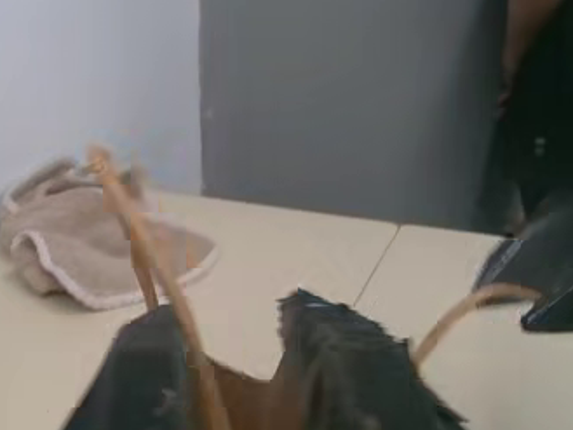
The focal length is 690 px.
1. Guess how far the point at [256, 6] is from the lens. I need it in cm. Number only.
97.5
2. Guess how far the point at [187, 371] is from the lens. I need it in cm. Number only.
7.6
3. Guess how far the point at [518, 58] is from the lens. I need it in cm. Number only.
96.3
4. Guess how far the point at [93, 255] is from the lens. I need it in cm. Number only.
59.1
5. Guess how far the point at [547, 44] is from the lens. I need it in cm. Number only.
94.9
6. Guess how far the point at [464, 105] is from the lens. I need it in cm. Number only.
98.4
7. In this picture, how far from the camera is the point at [173, 138]? I need it in cm. Number only.
97.9
